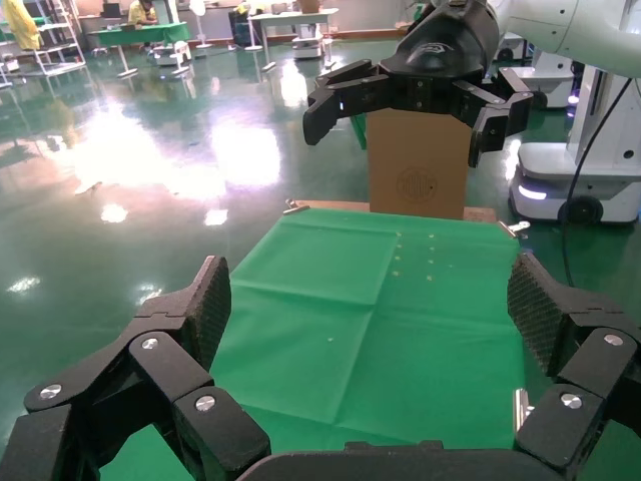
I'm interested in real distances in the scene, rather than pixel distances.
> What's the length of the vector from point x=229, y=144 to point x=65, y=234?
1.38 m
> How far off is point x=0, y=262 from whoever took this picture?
2.27 m
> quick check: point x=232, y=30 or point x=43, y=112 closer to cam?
point x=43, y=112
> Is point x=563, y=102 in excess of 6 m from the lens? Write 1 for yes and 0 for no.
0
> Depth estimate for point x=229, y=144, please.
3.41 m
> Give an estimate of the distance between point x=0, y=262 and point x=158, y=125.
1.89 m
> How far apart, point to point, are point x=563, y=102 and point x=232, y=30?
4.12 m
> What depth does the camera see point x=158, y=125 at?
3.80 m
